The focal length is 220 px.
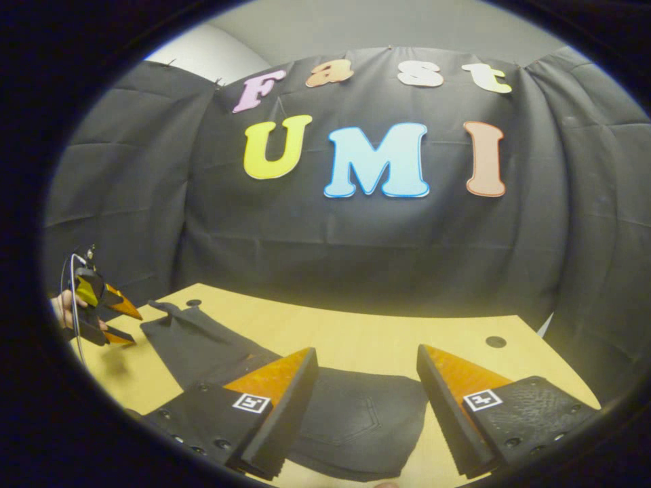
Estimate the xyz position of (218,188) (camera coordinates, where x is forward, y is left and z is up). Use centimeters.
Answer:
(82.3, 46.4, 26.2)

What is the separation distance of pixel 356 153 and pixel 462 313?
697mm

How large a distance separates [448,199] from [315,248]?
17.56 inches

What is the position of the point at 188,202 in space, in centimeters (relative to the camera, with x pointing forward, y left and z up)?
(89.8, 68.5, 22.5)

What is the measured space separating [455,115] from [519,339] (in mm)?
825

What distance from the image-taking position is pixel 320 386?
0.27 meters

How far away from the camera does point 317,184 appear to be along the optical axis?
2.236 ft

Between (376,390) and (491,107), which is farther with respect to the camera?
(491,107)

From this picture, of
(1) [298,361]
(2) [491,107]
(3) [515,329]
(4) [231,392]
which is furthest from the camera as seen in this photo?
(2) [491,107]

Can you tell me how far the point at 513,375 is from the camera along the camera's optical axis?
213 mm

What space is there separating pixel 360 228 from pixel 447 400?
23.39 inches

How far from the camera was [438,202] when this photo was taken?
0.56 meters

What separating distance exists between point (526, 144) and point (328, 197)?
789 millimetres

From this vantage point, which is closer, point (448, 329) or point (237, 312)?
point (448, 329)

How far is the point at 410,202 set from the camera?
1.915 ft

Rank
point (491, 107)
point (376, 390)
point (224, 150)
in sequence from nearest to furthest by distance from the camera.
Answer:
point (376, 390), point (491, 107), point (224, 150)

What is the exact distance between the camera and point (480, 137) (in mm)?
515

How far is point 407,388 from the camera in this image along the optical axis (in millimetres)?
241

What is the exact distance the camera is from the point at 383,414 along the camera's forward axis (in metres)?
0.19

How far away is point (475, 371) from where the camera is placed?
7.6 centimetres

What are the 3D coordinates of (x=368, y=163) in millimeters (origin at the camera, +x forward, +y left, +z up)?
(614, -122, 282)

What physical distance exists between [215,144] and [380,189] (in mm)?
812

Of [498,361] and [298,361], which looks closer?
[298,361]
